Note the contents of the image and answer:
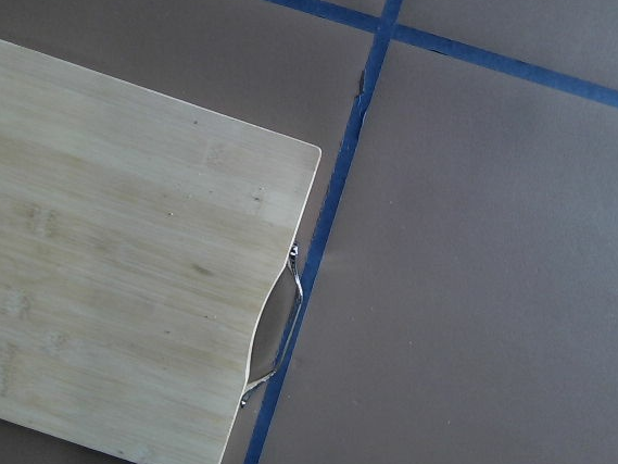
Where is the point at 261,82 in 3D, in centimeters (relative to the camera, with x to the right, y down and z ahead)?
(-3.1, -9.8, 32.6)

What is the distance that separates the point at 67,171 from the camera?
321 mm

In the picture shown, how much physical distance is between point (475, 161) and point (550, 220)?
65 mm

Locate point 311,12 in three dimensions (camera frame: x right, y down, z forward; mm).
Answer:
(1, -141, 321)

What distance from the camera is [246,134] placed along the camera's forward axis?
31.9cm

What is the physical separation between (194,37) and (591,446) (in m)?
0.389

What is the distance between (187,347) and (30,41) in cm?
22.2

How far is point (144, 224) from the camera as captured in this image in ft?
1.062

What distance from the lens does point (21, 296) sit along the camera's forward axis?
0.329 m

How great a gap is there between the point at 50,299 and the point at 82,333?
0.098 ft

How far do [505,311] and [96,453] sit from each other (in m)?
0.299

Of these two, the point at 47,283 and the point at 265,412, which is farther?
the point at 265,412

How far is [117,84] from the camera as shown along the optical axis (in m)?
0.318

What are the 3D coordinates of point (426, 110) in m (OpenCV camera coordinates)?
(0.077, -0.080, 0.327)

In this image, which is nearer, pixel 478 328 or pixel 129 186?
pixel 129 186

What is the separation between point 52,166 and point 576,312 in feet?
1.180

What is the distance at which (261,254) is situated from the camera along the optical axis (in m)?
0.326

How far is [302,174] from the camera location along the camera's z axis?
12.63 inches

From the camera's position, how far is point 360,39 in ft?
1.058

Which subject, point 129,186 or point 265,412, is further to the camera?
point 265,412

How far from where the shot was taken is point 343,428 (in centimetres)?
35.2
